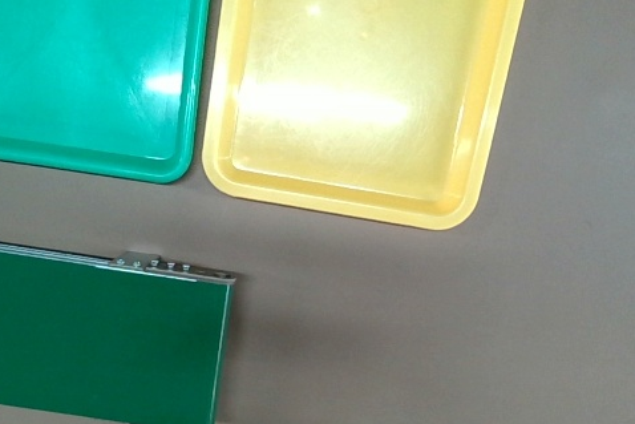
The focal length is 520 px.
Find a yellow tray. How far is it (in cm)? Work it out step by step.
Location: (365, 69)
Edges: (217, 47), (504, 86)
Apparent size = √((504 - 217)² + (86 - 47)²) = 290 px
Real size ≈ 26.4 cm
Depth = focal length × real size / apparent size = 520 × 26.4 / 290 = 47.3 cm
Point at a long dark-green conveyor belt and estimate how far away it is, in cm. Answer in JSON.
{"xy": [25, 342], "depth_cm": 47.6}
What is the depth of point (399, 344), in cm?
54.5
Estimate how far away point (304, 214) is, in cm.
52.0
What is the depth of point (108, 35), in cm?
48.8
